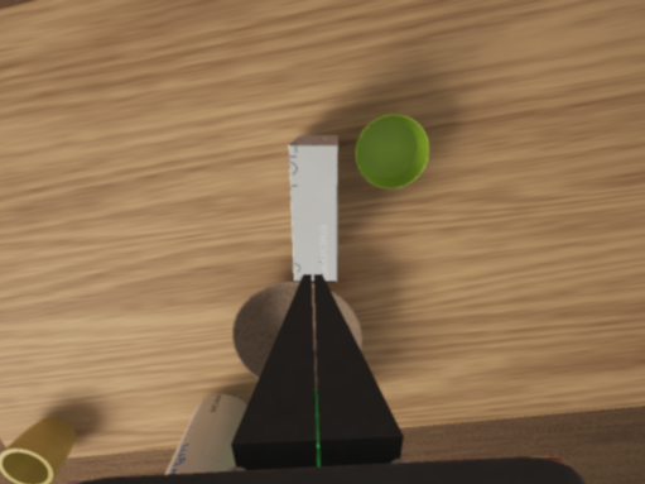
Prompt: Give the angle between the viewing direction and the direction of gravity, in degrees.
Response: about 21 degrees

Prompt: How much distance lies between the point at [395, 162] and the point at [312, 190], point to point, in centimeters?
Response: about 10.7 centimeters

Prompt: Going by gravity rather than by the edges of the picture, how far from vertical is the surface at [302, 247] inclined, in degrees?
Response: about 90 degrees

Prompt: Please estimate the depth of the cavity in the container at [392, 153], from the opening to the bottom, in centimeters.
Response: about 2.7 centimeters

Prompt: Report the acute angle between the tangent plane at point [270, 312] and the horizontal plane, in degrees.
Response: about 0 degrees

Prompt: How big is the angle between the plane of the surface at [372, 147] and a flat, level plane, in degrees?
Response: about 0 degrees

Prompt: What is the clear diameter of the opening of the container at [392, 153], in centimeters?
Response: about 5.8 centimeters

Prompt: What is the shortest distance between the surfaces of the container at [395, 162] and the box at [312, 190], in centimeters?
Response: about 1.5 centimeters

